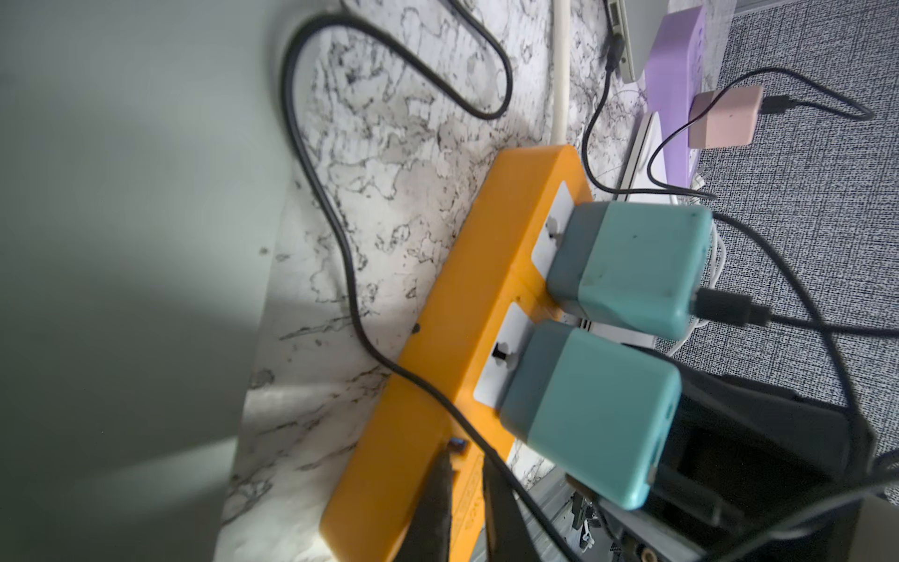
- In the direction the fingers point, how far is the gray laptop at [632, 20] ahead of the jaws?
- 17.1 cm from the fingertips.
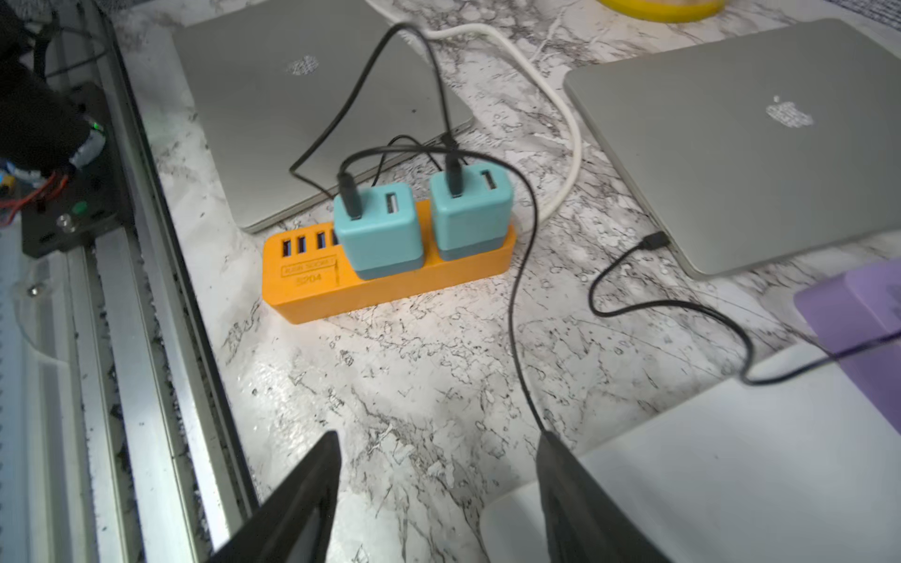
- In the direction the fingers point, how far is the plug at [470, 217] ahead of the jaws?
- 9.7 cm from the fingertips.
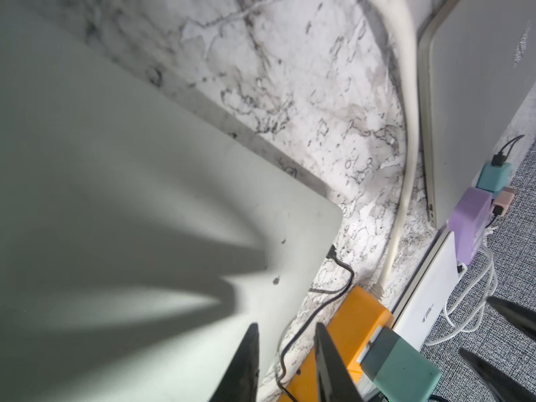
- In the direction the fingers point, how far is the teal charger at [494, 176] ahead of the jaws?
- 25.8 cm from the fingertips.
